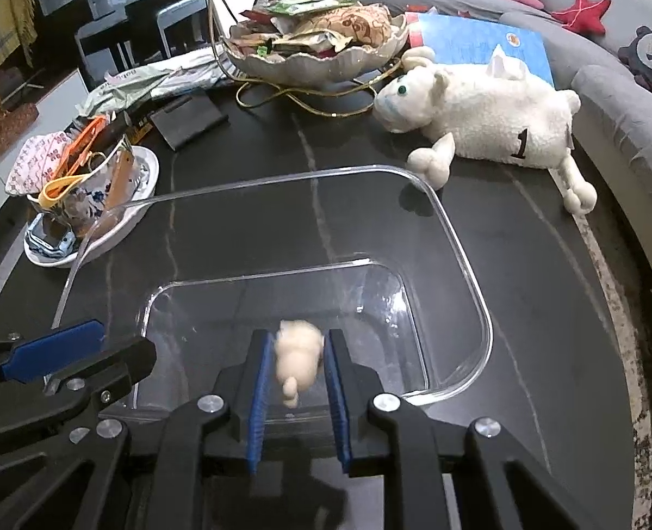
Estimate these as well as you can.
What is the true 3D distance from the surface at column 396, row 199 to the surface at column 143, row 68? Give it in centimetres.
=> 43.9
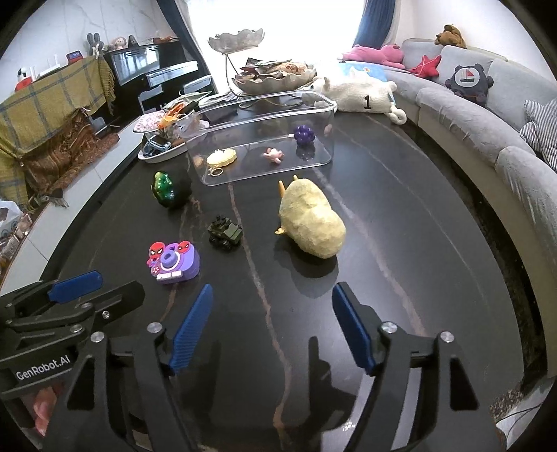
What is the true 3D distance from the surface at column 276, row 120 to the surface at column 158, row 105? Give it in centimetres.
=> 223.3
